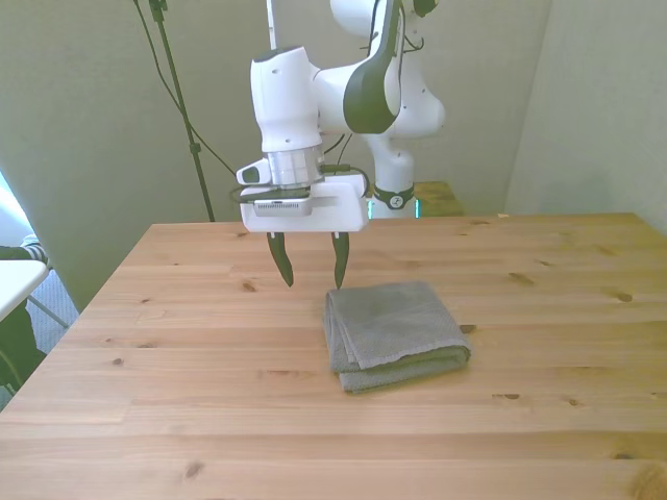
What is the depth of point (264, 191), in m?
0.607
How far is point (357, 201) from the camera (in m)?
0.577
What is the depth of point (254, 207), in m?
0.637
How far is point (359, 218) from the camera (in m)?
0.584
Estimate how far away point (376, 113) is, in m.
0.561
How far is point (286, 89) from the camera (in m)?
0.527
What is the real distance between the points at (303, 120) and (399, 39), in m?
0.217
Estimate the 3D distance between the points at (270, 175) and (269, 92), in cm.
11.1
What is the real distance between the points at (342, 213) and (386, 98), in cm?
16.7
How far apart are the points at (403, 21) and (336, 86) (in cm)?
19.2
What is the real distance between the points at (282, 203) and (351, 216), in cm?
11.0
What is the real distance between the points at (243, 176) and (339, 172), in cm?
14.3
